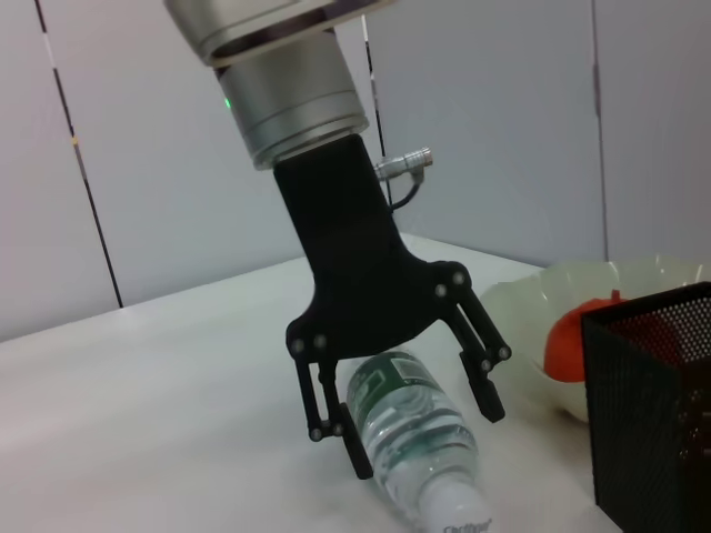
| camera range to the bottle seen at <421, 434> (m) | 0.355 |
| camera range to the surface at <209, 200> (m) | 0.899 |
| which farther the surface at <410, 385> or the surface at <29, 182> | surface at <29, 182> |
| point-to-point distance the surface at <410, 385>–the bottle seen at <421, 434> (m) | 0.042 |
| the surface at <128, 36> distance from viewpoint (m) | 0.819 |
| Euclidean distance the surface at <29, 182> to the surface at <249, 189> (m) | 0.265 |
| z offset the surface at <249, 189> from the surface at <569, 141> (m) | 0.251 |
